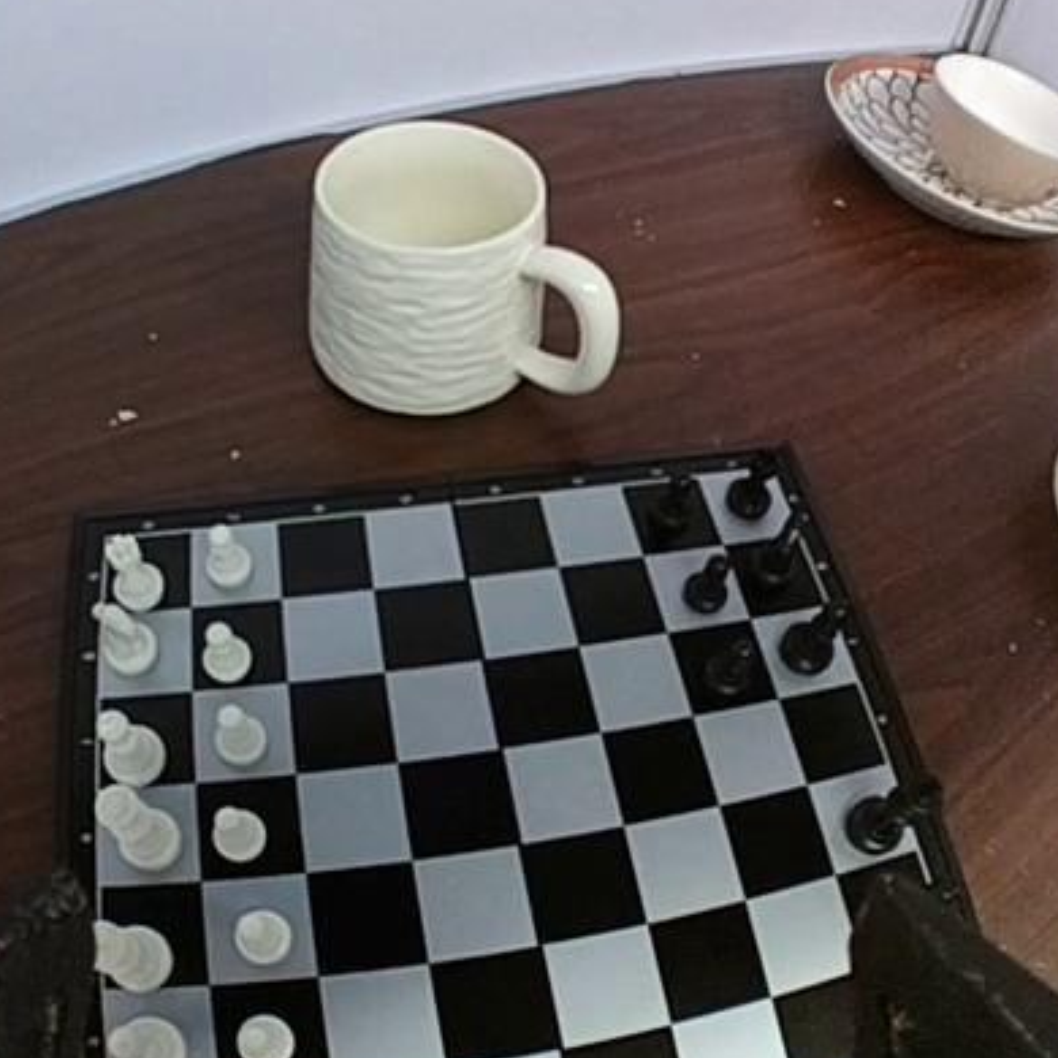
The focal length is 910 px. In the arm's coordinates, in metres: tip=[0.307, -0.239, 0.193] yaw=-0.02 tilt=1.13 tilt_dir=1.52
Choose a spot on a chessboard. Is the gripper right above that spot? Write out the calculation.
Chessboard: pixel (560, 777)
Spot straight below the gripper: (438, 1039)
Offset right in the picture ≈ 0.035 m
Offset up in the picture ≈ 0.081 m
Picture right, in the arm's axes = (cos(yaw), sin(yaw)) = (cos(-0.02), sin(-0.02)) = (1.000, -0.020)
Picture up, in the arm's axes = (-sin(yaw), cos(yaw)) = (0.020, 1.000)
Move = offset right × picture right + offset up × picture up = 0.035 × (1.000, -0.020) + 0.081 × (0.020, 1.000) = (0.037, 0.080) m
Goal = tip + move = (0.307, -0.239) + (0.037, 0.080) = (0.344, -0.159) m
Length of the move = √(0.037² + 0.080²) = 0.088 m
Lined up (within 0.02 m)? 0.088 ≥ 0.02, so no
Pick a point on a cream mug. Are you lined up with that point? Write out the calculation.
Cream mug: pixel (432, 264)
Spot straight below the gripper: (438, 1039)
Offset right in the picture ≈ -0.010 m
Offset up in the picture ≈ 0.239 m
Picture right, in the arm's axes = (cos(yaw), sin(yaw)) = (cos(-0.02), sin(-0.02)) = (1.000, -0.020)
Picture up, in the arm's axes = (-sin(yaw), cos(yaw)) = (0.020, 1.000)
Move = offset right × picture right + offset up × picture up = -0.010 × (1.000, -0.020) + 0.239 × (0.020, 1.000) = (-0.005, 0.239) m
Goal = tip + move = (0.307, -0.239) + (-0.005, 0.239) = (0.302, 0.000) m
Length of the move = √((-0.005)² + 0.239²) = 0.239 m
Lined up (within 0.02 m)? 0.239 ≥ 0.02, so no
